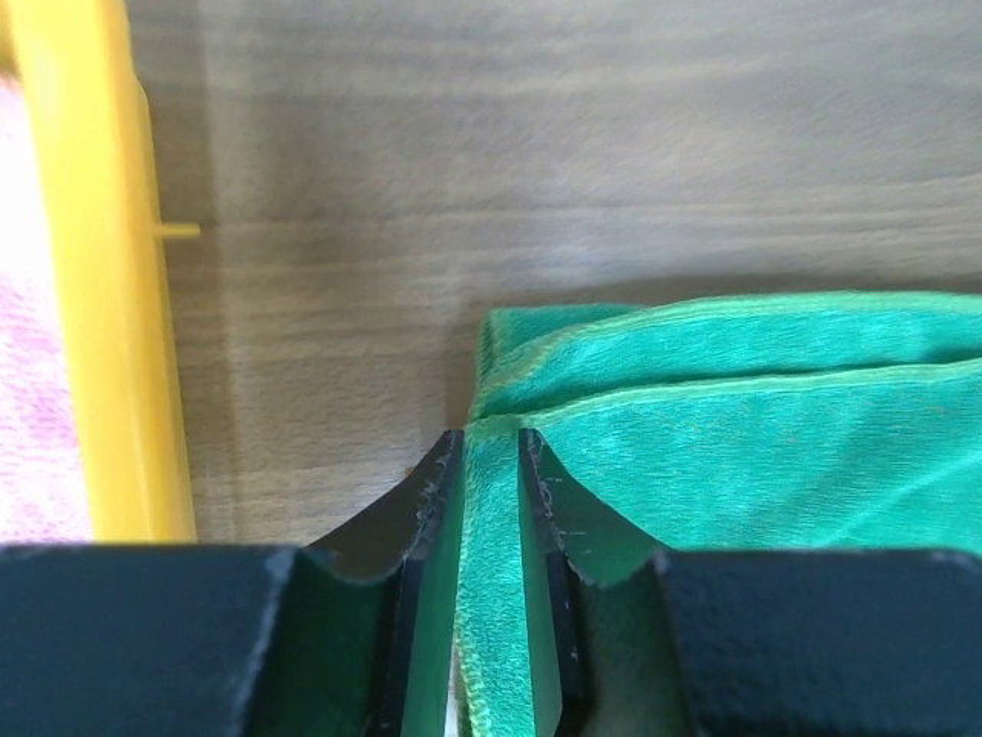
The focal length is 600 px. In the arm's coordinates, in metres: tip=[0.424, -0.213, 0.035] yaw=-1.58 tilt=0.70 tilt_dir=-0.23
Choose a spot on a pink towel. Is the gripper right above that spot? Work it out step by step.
Pink towel: pixel (42, 484)
Spot straight below the gripper: (482, 430)
Error right in the image ≈ -0.100 m
Error up in the image ≈ -0.004 m
Image right, in the arm's axes = (cos(yaw), sin(yaw)) = (cos(-1.58), sin(-1.58)) = (-0.009, -1.000)
Image up, in the arm's axes = (-sin(yaw), cos(yaw)) = (1.000, -0.009)
Move = error right × image right + error up × image up = -0.100 × (-0.009, -1.000) + (-0.004) × (1.000, -0.009) = (-0.003, 0.100) m
Goal = tip + move = (0.424, -0.213) + (-0.003, 0.100) = (0.421, -0.113) m
Length of the move = √((-0.003)² + 0.100²) = 0.100 m
Lined up (within 0.02 m)? 0.100 ≥ 0.02, so no
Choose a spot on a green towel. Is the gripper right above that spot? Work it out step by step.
Green towel: pixel (795, 421)
Spot straight below the gripper: (482, 430)
Error right in the image ≈ 0.092 m
Error up in the image ≈ -0.003 m
Image right, in the arm's axes = (cos(yaw), sin(yaw)) = (cos(-1.58), sin(-1.58)) = (-0.009, -1.000)
Image up, in the arm's axes = (-sin(yaw), cos(yaw)) = (1.000, -0.009)
Move = error right × image right + error up × image up = 0.092 × (-0.009, -1.000) + (-0.003) × (1.000, -0.009) = (-0.004, -0.092) m
Goal = tip + move = (0.424, -0.213) + (-0.004, -0.092) = (0.420, -0.305) m
Length of the move = √((-0.004)² + (-0.092)²) = 0.092 m
Lined up (within 0.02 m)? 0.092 ≥ 0.02, so no
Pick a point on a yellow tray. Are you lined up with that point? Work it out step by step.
Yellow tray: pixel (66, 46)
Spot straight below the gripper: (482, 430)
Error right in the image ≈ -0.066 m
Error up in the image ≈ 0.074 m
Image right, in the arm's axes = (cos(yaw), sin(yaw)) = (cos(-1.58), sin(-1.58)) = (-0.009, -1.000)
Image up, in the arm's axes = (-sin(yaw), cos(yaw)) = (1.000, -0.009)
Move = error right × image right + error up × image up = -0.066 × (-0.009, -1.000) + 0.074 × (1.000, -0.009) = (0.075, 0.065) m
Goal = tip + move = (0.424, -0.213) + (0.075, 0.065) = (0.499, -0.148) m
Length of the move = √(0.075² + 0.065²) = 0.099 m
Lined up (within 0.02 m)? 0.099 ≥ 0.02, so no
